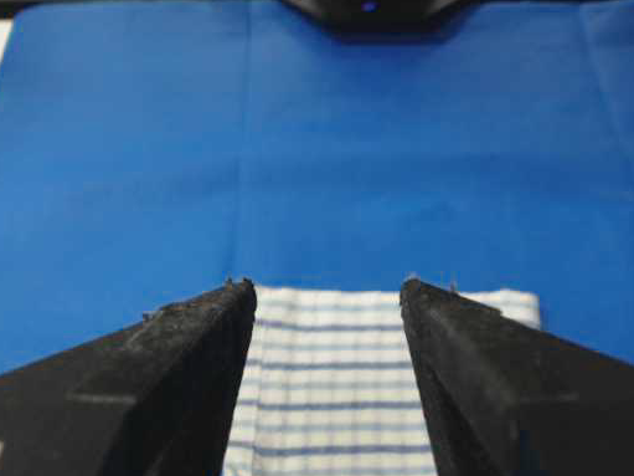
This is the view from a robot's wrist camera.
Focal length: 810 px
Query: In three-dimensional space, how far apart are the towel near x=330, y=388 and the spot at x=91, y=382? Use mm. Just the number.
Result: 374
Query: In three-dimensional space, how far apart are the spot at x=232, y=267 and the spot at x=379, y=440? Use mm. Just the number.
Result: 160
Query: In three-dimensional space, how far apart are the spot at x=479, y=214 and the spot at x=458, y=436? Use mm. Just the number.
Result: 448
Query: In three-dimensional space, how far apart are the spot at x=601, y=359 and the spot at x=323, y=339? Use mm. Just the number.
Result: 390
Query: Who's farther from the camera here, the spot at x=379, y=440 or the spot at x=479, y=214?
Result: spot at x=479, y=214
Query: Would you say the towel near x=330, y=388 lies more than 300 mm from where the camera is?
Result: Yes.
Query: What is the depth value of the spot at x=232, y=267? Use mm. Just the number.
Result: 532
Query: in the picture how much farther away the spot at x=323, y=339 is than the spot at x=601, y=359
Use mm. Just the number.
Result: 386
